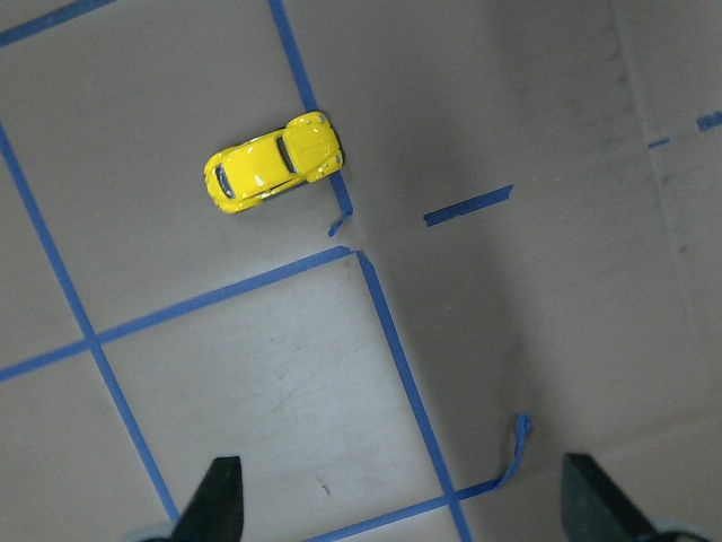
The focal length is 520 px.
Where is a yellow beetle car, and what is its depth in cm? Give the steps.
Position in the image: (297, 155)
Edges: (208, 192), (335, 136)
Apparent size = √((335 − 208)² + (192 − 136)²) = 139 px
Real size ≈ 10.6 cm
Depth = focal length × real size ÷ apparent size = 520 × 10.6 ÷ 139 = 39.7 cm
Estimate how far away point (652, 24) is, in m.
0.396
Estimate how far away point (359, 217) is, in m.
0.425
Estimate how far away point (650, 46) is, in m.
0.398
